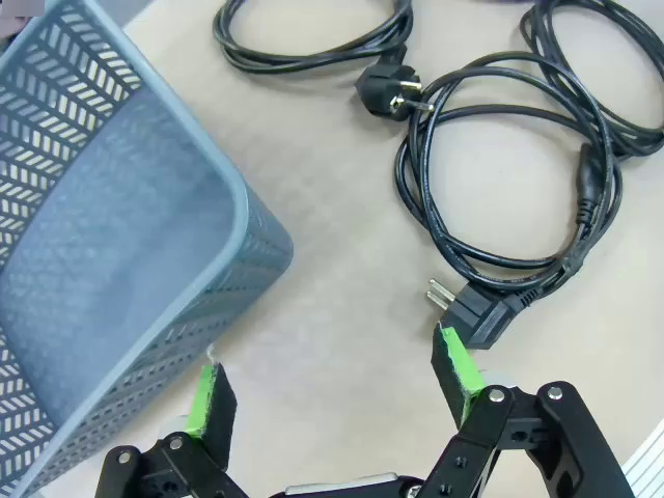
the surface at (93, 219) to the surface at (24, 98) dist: 116 millimeters
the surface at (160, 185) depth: 255 millimeters
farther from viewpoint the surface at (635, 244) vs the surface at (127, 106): the surface at (127, 106)
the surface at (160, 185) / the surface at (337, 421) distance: 210 millimeters
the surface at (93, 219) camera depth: 260 millimeters
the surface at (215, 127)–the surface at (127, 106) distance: 90 millimeters
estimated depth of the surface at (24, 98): 187 millimeters
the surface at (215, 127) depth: 259 millimeters
